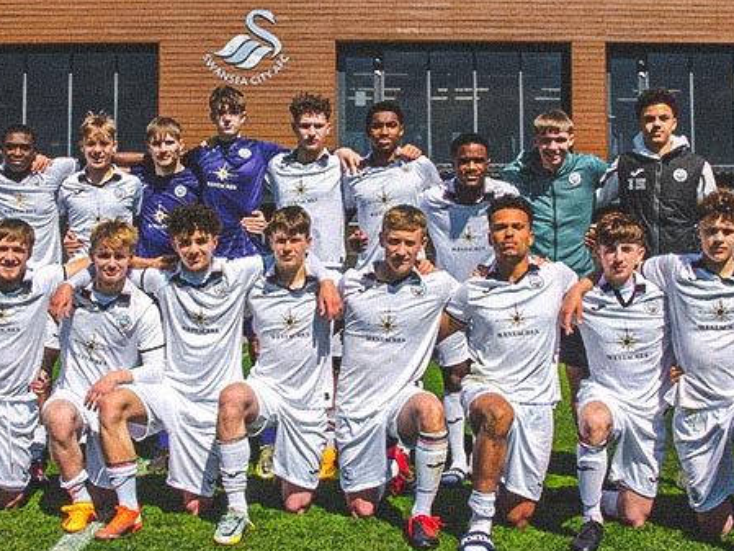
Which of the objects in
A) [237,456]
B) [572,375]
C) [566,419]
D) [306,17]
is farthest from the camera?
[306,17]

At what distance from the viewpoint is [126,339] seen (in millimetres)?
4600

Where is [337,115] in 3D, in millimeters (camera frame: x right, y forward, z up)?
(-670, 19837, 3650)

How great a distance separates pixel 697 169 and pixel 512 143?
15006 millimetres

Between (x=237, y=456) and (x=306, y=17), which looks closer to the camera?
(x=237, y=456)

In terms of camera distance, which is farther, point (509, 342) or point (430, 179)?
point (430, 179)

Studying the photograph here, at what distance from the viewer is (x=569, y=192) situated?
5396 millimetres

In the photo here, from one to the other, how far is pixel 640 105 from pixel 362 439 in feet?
8.71

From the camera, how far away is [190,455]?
447cm

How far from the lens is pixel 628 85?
20.0 meters

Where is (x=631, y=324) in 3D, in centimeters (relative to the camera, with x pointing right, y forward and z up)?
(132, 441, -24)

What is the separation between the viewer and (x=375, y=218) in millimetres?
5605

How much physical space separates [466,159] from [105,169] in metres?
2.36

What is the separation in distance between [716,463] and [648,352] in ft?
1.98

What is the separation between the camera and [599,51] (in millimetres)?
19520

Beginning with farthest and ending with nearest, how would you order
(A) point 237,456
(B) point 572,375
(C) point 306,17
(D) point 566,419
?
(C) point 306,17, (D) point 566,419, (B) point 572,375, (A) point 237,456

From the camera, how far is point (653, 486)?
4.34m

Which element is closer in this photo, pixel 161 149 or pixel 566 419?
pixel 161 149

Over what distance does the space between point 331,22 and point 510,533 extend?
54.5 ft

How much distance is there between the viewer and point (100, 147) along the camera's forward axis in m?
5.57

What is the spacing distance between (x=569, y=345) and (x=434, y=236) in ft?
3.63

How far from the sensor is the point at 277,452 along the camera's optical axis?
4586mm

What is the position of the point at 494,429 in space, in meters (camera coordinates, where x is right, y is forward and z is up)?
(0.59, 4.07, -0.71)
